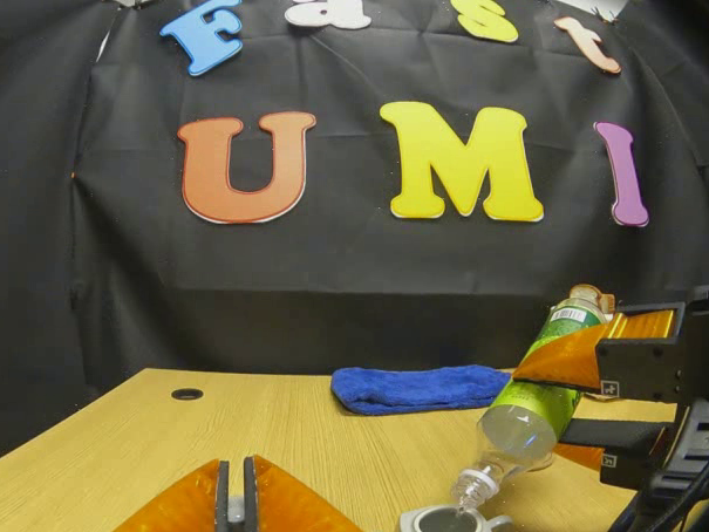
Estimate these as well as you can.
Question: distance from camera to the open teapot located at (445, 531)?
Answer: 17.7 cm

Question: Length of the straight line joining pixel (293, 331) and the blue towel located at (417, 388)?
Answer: 29.0 cm

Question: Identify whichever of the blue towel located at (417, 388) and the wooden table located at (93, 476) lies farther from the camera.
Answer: the blue towel

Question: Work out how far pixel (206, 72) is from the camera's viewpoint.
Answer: 84.6 cm

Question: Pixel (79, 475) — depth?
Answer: 24.0 cm

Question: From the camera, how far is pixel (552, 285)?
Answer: 75.9 cm

